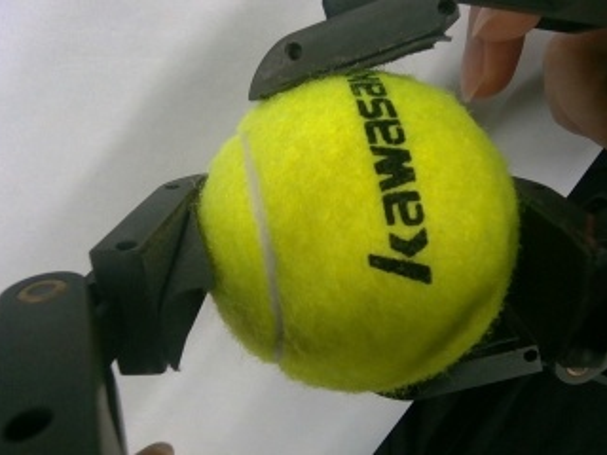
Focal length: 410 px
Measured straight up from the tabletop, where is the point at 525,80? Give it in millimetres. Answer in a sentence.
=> Its height is 0 mm.
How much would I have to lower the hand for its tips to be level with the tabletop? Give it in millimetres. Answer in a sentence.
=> I'd estimate 66 mm.
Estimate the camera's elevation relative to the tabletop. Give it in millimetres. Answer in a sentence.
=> It's 168 mm up.
